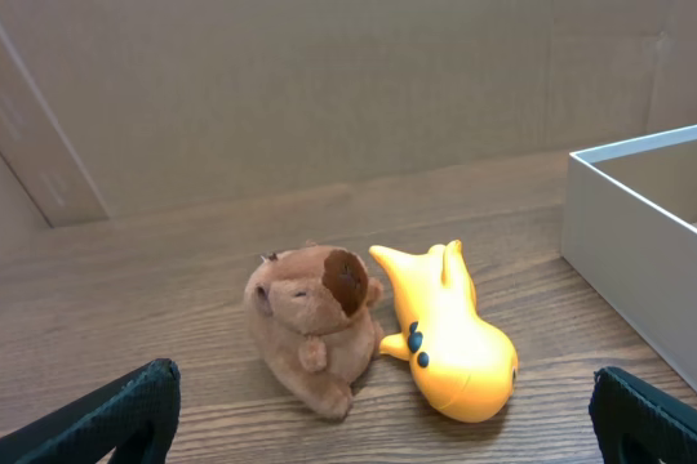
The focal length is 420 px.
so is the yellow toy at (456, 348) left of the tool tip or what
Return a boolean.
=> False
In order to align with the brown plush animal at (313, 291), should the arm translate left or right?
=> Confirmed: left.
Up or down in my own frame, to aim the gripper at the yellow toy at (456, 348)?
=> For pointing at the yellow toy at (456, 348), the required vertical shift in gripper coordinates is down.
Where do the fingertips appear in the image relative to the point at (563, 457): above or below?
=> In the image, the fingertips are above the point at (563, 457).
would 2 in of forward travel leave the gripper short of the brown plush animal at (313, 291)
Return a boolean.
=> True
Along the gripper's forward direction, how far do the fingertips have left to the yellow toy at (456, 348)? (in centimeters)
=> Around 11.4 cm to go.
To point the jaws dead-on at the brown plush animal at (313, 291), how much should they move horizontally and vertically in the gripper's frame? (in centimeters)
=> It's 4.5 cm left and 6.7 cm down in the gripper's frame.
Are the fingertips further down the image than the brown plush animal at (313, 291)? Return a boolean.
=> True.
